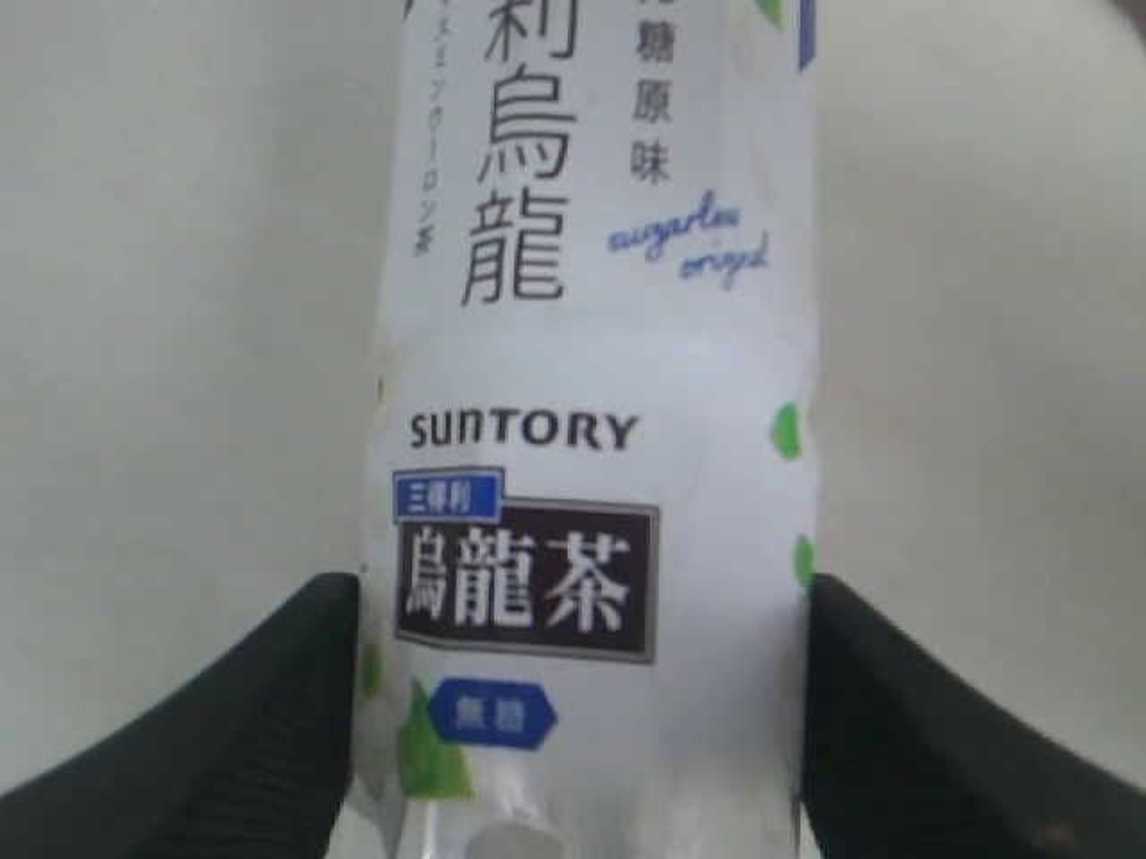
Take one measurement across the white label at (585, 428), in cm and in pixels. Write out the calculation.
Actual size ≈ 5.2 cm
Edge pixels: (373, 421), (809, 436)
Size in the image = √((809 − 373)² + (436 − 421)²) = 436 px
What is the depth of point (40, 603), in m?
0.156
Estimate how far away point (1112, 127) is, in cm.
17.5
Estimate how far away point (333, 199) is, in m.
0.170
